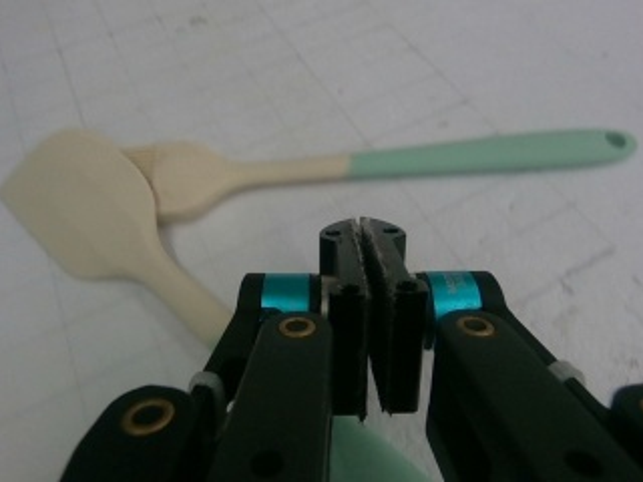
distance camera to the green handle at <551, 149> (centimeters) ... 15.6
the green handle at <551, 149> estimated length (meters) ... 0.105
